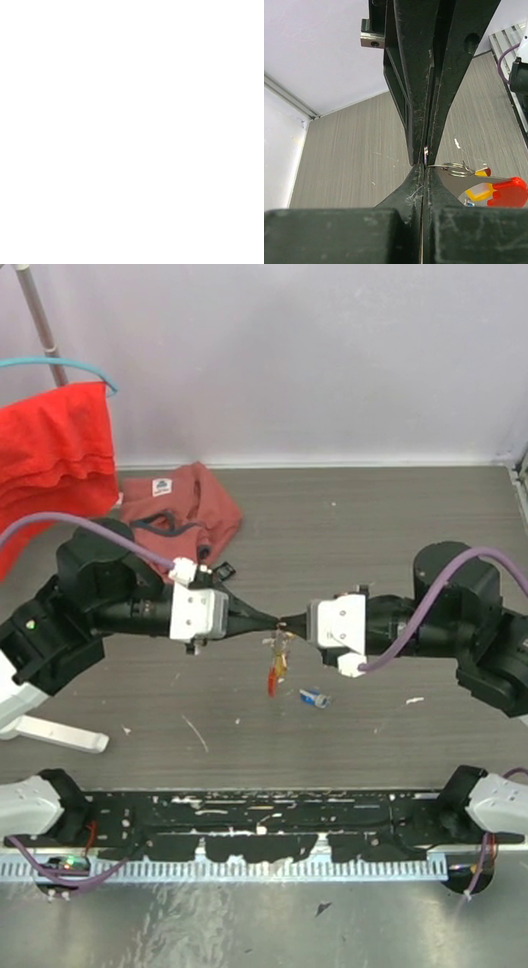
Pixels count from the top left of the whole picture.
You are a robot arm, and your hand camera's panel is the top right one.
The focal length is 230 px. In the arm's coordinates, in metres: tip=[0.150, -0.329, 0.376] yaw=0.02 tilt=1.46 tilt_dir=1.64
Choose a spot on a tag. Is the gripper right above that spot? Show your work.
Tag: pixel (509, 192)
Spot straight below the gripper: (422, 170)
Error right in the picture ≈ 0.047 m
Error up in the picture ≈ -0.007 m
Picture right, in the arm's axes = (cos(yaw), sin(yaw)) = (cos(0.02), sin(0.02)) = (1.000, 0.020)
Picture up, in the arm's axes = (-sin(yaw), cos(yaw)) = (-0.020, 1.000)
Move = error right · picture right + error up · picture up = 0.047 · (1.000, 0.020) + (-0.007) · (-0.020, 1.000) = (0.047, -0.006) m
New position = tip + move = (0.150, -0.329) + (0.047, -0.006) = (0.197, -0.335) m
Length of the move = √(0.047² + (-0.006)²) = 0.047 m
Lined up (within 0.02 m)? 0.047 ≥ 0.02, so no
